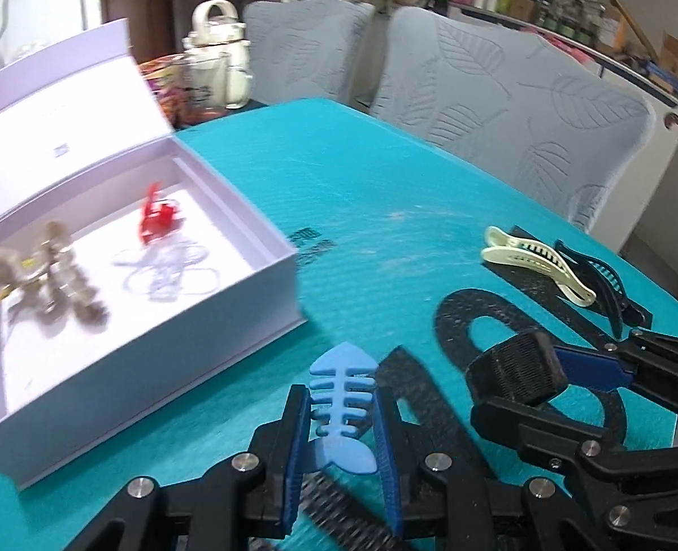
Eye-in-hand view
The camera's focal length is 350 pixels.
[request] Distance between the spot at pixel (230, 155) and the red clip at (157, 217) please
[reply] That's roughly 13.9 cm.
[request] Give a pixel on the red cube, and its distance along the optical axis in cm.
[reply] No red cube in view, so I can't say.
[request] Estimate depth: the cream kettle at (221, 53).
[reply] Roughly 42.1 cm.
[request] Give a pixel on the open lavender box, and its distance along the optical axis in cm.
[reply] (249, 285), 16.5 cm
